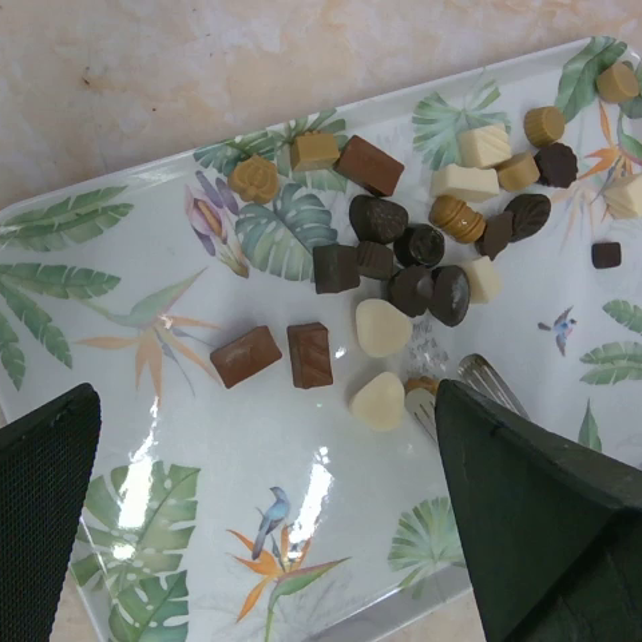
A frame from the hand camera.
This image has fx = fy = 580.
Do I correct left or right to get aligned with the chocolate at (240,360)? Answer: From what I can see, left.
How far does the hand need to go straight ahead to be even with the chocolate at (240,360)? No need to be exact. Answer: Approximately 0.10 m.
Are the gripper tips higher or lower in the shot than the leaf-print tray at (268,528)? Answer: The gripper tips are higher in the shot.
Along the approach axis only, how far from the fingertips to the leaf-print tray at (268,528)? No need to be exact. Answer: Close to 0.04 m.
